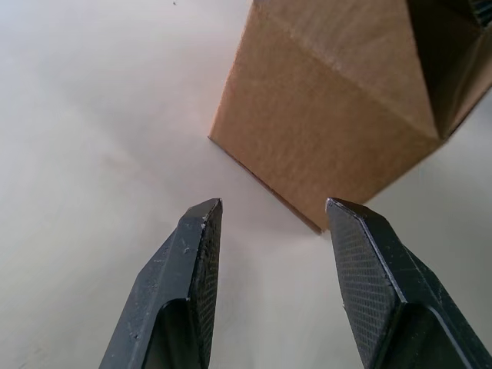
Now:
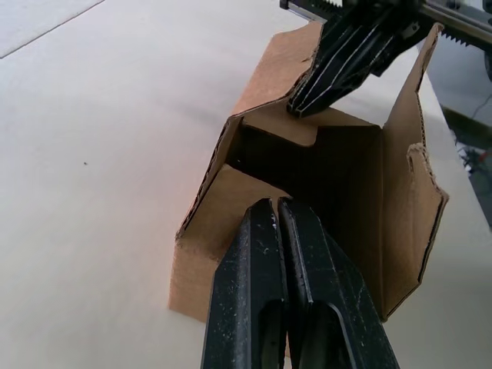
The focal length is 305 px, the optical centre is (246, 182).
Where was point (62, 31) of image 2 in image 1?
out of view
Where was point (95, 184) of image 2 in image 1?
[179, 24]
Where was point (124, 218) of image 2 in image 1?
[197, 56]
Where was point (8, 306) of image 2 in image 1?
[86, 76]
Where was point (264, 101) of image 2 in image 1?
out of view
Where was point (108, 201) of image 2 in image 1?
[186, 39]
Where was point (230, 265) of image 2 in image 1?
on the gripper
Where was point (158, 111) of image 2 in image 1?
out of view
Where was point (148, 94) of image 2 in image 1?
out of view
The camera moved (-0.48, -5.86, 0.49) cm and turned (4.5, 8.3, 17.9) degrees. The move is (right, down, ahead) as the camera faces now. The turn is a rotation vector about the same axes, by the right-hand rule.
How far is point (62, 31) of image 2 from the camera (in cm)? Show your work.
In image 1: out of view, so can't triangulate
Estimated depth ≈ 24.4 cm
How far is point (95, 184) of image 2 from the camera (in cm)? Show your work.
In image 1: (179, 24)
Lens distortion: small
Corrected for the turn = (179, 24) rotated by (-4.5, -8.3, -17.9) degrees = (91, 81)
Parallax in y = 81 − 184 = -103 px
Pixels from centre = 81 − 182 = -101 px
Depth = (focal length × move down − pixels from centre × move ahead) ÷ parallax = (305 × (-5.86) − (-101) × 0.49) ÷ (-103) = (-1787.3 − (-49.49)) ÷ (-103) = -1737.81 ÷ (-103) = 16.9 cm
